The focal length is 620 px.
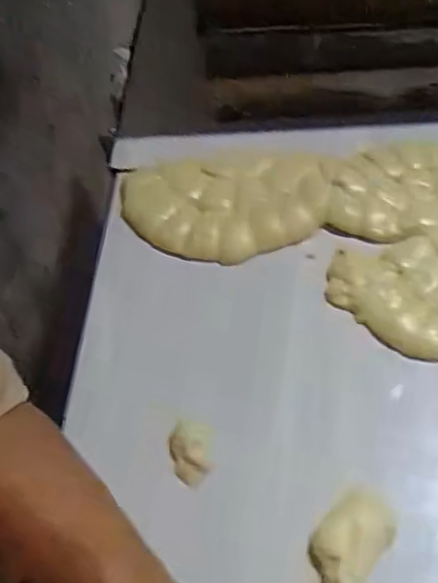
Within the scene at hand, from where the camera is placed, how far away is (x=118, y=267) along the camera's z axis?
0.724 meters

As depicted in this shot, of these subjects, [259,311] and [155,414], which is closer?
[259,311]

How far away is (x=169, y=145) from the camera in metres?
0.713

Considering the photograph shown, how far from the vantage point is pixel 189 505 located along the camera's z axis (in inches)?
30.18

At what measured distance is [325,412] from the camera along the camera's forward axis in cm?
70.2

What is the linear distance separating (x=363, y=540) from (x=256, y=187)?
0.358m

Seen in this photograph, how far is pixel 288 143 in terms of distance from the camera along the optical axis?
707mm

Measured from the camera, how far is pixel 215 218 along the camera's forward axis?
2.088ft

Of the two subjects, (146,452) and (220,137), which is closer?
(220,137)

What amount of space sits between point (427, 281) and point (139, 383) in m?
0.379

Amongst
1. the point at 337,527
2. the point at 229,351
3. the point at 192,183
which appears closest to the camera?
the point at 337,527

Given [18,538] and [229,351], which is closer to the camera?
[18,538]

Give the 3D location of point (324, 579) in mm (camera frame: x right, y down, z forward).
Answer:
(72, 197, 422)

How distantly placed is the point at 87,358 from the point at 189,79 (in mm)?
374

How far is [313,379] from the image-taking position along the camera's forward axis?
0.699 meters

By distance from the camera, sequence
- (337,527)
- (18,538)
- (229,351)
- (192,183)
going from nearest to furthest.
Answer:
(18,538) < (337,527) < (192,183) < (229,351)

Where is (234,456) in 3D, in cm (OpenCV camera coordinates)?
(1.9, 20.0, 75.2)

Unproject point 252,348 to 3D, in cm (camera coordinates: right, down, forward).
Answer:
(3.8, 6.7, 71.9)

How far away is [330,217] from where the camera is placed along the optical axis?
24.34 inches

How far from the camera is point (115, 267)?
725 millimetres

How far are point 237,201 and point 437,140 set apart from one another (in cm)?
24.3

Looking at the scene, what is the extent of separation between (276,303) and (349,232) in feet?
0.401

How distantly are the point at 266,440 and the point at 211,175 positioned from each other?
31.7cm
